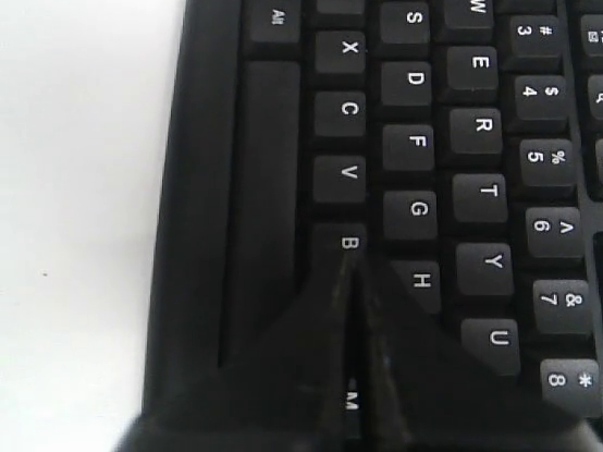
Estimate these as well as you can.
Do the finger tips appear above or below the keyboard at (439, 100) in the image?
below
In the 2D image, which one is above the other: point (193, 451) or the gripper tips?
the gripper tips
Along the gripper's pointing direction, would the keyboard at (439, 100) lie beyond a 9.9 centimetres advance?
no
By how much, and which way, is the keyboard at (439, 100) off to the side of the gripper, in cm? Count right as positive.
2.6
